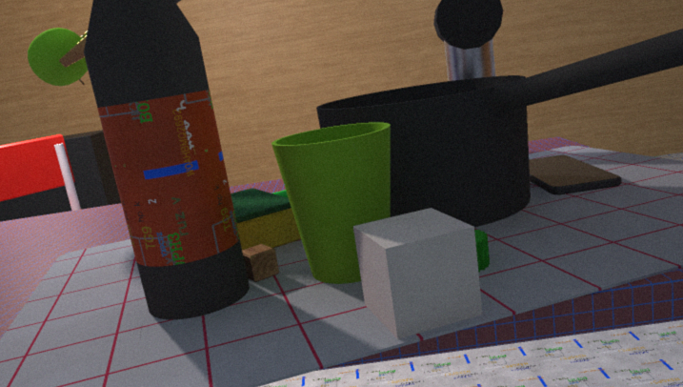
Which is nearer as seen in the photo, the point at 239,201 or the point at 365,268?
the point at 365,268

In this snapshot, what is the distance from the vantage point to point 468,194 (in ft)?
1.58

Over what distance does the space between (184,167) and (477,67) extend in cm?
45.5

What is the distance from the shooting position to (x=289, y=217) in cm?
51.9

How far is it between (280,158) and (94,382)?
0.600 ft

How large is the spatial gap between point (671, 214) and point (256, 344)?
1.105 ft

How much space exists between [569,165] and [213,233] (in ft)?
1.36

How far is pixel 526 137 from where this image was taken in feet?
1.71

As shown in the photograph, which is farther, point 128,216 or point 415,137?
point 415,137

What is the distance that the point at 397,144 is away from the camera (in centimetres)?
47.4

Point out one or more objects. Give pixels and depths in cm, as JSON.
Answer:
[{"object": "pot", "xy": [481, 132], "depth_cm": 47.4}, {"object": "cube", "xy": [260, 262], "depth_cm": 43.7}, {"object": "cup", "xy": [335, 192], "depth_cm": 38.4}, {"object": "phone", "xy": [569, 175], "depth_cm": 57.9}]

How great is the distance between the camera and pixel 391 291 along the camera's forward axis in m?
0.31

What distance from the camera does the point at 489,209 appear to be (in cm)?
49.1

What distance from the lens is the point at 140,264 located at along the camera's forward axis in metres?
0.39

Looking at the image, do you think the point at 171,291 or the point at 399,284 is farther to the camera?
the point at 171,291

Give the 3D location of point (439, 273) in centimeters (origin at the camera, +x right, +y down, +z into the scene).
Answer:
(5.5, 4.5, 31.8)

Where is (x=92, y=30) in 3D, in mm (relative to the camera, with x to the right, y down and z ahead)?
(-158, -103, 358)

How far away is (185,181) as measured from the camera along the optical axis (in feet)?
1.22
